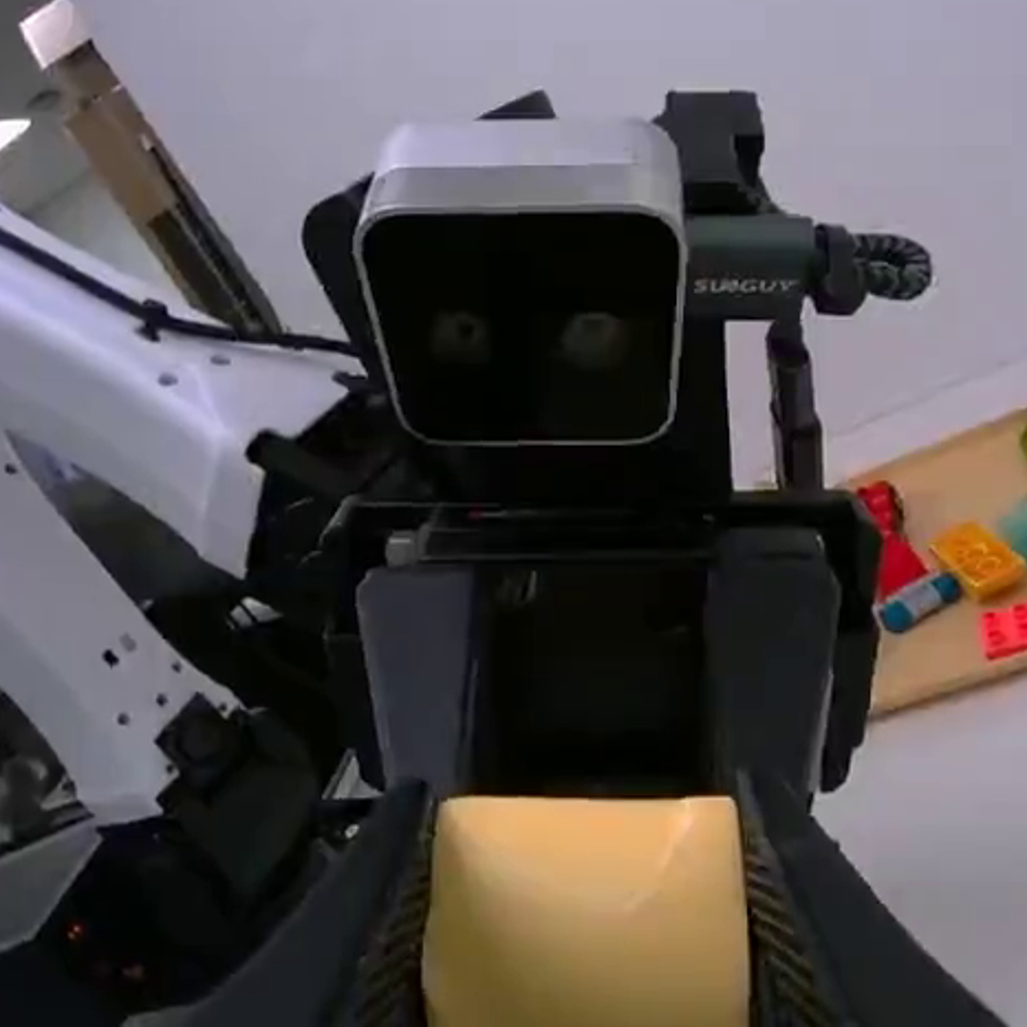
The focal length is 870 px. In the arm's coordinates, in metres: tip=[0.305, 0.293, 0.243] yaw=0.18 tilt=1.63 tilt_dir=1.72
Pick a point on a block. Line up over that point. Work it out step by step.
Block: pixel (589, 920)
Going straight down, the gripper lands at: (597, 825)
Gap right in the image ≈ -0.001 m
Gap up in the image ≈ -0.012 m
Image right, in the arm's axes = (cos(yaw), sin(yaw)) = (cos(0.18), sin(0.18)) = (0.984, 0.179)
Image up, in the arm's axes = (-sin(yaw), cos(yaw)) = (-0.179, 0.984)
Move = gap right * image right + gap up * image up = -0.001 * (0.984, 0.179) + (-0.012) * (-0.179, 0.984) = (0.001, -0.012) m
Goal = tip + move = (0.305, 0.293) + (0.001, -0.012) = (0.306, 0.281) m
Length of the move = sqrt(0.001^2 + (-0.012)^2) = 0.012 m
Lined up before moving (within 0.02 m)? 0.012 < 0.02, so yes
